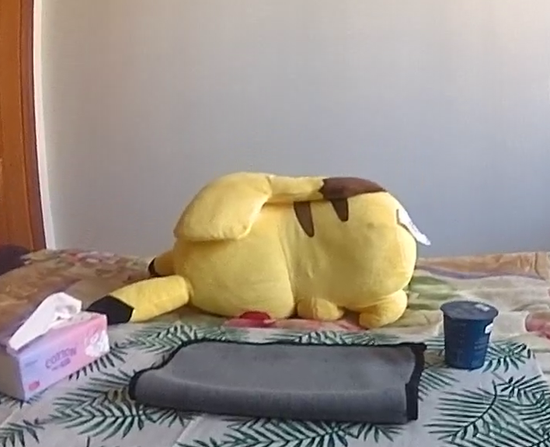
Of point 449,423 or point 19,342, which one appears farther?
point 19,342

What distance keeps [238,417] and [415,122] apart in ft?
4.46

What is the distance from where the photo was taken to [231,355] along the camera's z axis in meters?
0.64

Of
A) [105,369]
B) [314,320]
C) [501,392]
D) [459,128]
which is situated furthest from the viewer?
[459,128]

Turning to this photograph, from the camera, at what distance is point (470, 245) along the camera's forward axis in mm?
1709

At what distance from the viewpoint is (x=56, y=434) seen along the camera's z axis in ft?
1.54

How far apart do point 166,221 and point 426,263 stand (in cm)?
112.8

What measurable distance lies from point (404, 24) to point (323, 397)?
1.42 metres

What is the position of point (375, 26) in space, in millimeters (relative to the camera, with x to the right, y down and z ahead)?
(287, -612, 1674)

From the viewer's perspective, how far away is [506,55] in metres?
1.58

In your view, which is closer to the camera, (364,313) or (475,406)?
(475,406)

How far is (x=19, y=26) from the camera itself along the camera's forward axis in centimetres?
185.7

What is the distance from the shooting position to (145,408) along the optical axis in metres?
0.53

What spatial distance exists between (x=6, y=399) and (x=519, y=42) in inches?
63.36

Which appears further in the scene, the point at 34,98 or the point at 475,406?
the point at 34,98

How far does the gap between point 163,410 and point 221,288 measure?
307mm

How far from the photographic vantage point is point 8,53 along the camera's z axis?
5.942 ft

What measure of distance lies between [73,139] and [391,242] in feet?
5.06

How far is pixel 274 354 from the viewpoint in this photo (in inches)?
24.82

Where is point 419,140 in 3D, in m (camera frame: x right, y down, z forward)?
(0.427, -0.260, 1.699)

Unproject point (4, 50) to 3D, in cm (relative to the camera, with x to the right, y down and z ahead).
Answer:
(-94.1, -63.0, 178.3)

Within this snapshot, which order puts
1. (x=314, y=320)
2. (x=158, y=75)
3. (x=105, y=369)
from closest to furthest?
(x=105, y=369)
(x=314, y=320)
(x=158, y=75)

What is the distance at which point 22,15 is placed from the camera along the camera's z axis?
1.86m
